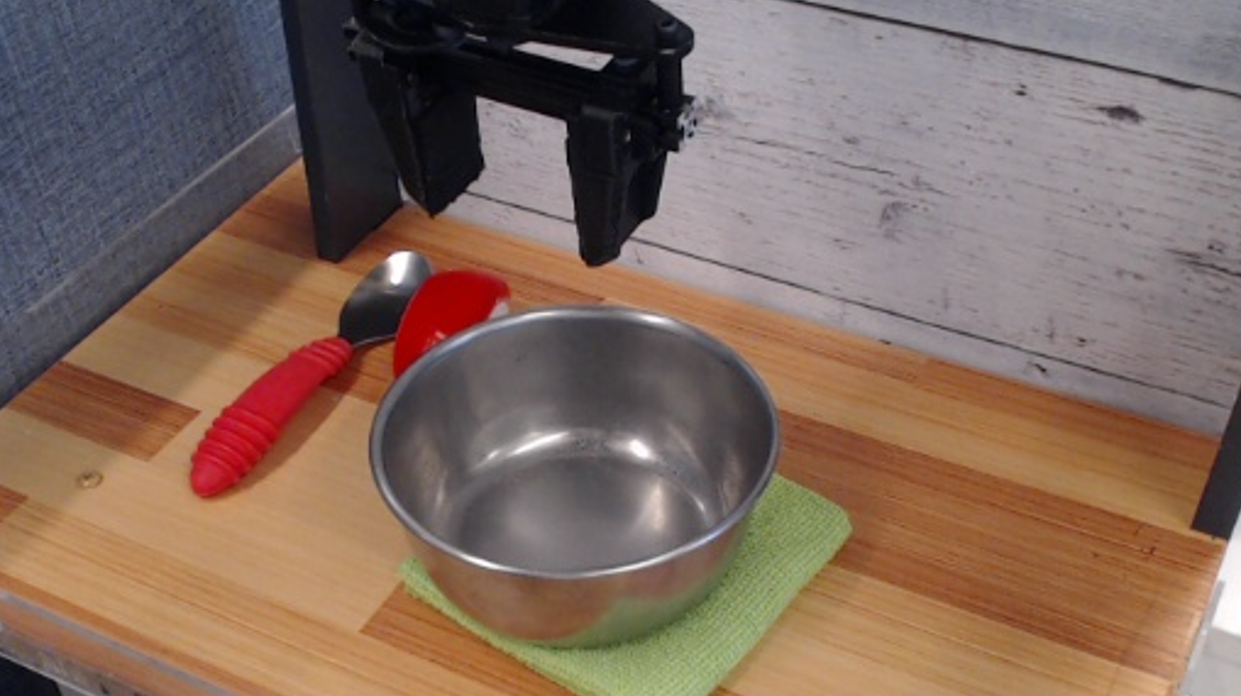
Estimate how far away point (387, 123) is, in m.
0.393
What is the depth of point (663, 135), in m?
0.358
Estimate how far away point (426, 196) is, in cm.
40.8
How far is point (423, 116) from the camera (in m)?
0.393
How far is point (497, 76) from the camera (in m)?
0.373
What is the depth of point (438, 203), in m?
0.413
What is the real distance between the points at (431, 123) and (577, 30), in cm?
6.4
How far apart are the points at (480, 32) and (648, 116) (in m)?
0.045
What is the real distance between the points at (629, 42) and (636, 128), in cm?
2.3
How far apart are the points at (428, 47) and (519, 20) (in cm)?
4.2
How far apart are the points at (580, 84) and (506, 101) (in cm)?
2.3
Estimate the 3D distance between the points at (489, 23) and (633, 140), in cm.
4.4
